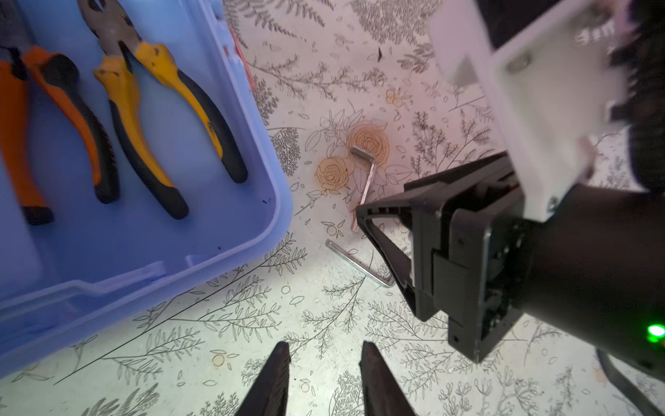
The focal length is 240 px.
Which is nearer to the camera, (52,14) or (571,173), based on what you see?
(571,173)

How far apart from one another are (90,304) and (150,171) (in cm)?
8.3

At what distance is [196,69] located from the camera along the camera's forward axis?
0.190 meters

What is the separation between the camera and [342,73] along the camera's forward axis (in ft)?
0.722

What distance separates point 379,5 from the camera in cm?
24.0

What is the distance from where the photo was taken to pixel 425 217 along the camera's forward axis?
10.3 cm

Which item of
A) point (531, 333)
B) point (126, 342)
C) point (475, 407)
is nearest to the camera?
point (126, 342)

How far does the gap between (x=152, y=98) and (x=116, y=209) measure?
7.9 centimetres

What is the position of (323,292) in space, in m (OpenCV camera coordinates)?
(-0.007, 0.062, 0.187)

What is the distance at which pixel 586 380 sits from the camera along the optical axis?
23.1 cm

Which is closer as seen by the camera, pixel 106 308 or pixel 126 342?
pixel 106 308

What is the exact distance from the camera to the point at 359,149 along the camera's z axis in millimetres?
212

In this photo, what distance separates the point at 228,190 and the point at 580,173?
7.62 inches

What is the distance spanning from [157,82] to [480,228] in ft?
0.740

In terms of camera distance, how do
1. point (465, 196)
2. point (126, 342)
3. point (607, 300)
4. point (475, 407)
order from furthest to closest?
point (475, 407), point (126, 342), point (465, 196), point (607, 300)

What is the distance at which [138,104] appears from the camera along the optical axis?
0.561 ft

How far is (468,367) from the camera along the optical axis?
0.205m

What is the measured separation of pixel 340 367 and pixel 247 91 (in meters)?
0.185

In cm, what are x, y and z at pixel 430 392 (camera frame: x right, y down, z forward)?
(7.9, 14.1, 19.4)

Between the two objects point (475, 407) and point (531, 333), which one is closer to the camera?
point (475, 407)

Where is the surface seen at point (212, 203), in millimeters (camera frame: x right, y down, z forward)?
(-88, -3, 175)

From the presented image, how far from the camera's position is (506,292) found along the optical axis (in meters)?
0.104

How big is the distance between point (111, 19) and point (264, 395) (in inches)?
9.14
